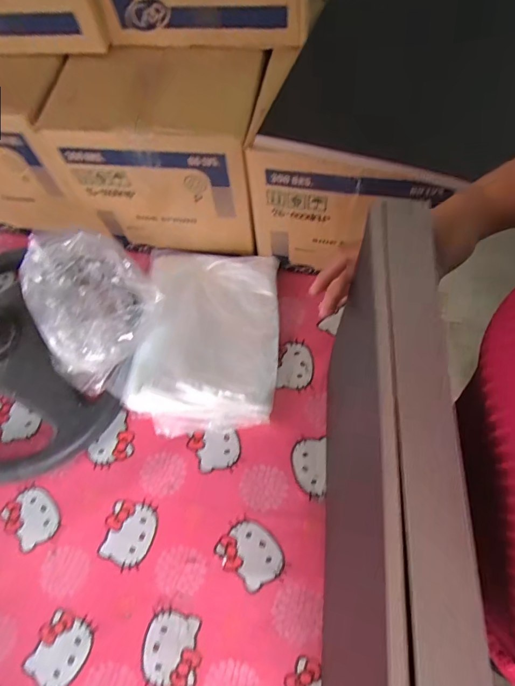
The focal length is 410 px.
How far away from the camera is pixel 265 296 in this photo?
672 mm

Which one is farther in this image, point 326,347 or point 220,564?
point 326,347

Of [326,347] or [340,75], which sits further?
[340,75]

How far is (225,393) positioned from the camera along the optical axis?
1.995 ft

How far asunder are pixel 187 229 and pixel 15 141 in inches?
10.34

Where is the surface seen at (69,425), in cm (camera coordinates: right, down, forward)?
(-28.2, 12.4, 61.7)

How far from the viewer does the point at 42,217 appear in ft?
2.371

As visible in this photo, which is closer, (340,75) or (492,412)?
(492,412)

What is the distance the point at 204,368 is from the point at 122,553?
279 mm

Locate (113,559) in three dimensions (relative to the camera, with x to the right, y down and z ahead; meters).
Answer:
(-0.195, 0.295, 0.561)

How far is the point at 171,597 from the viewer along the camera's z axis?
0.538m

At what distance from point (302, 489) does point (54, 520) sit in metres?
0.357

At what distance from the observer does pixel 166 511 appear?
58.3cm

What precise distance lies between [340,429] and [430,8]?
27.50 inches

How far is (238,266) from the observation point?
0.687 m

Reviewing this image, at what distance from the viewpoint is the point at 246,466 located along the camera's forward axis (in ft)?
1.963

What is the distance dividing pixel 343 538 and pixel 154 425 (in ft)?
1.017

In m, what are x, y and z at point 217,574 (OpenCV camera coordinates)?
(-0.053, 0.307, 0.548)

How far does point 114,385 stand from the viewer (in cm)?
61.4

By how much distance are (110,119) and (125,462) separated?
0.476m

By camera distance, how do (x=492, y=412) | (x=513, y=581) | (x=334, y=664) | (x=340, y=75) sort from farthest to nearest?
(x=340, y=75), (x=334, y=664), (x=492, y=412), (x=513, y=581)

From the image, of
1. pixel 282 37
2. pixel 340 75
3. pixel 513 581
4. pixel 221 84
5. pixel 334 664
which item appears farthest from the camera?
pixel 340 75

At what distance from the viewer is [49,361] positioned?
0.619 metres
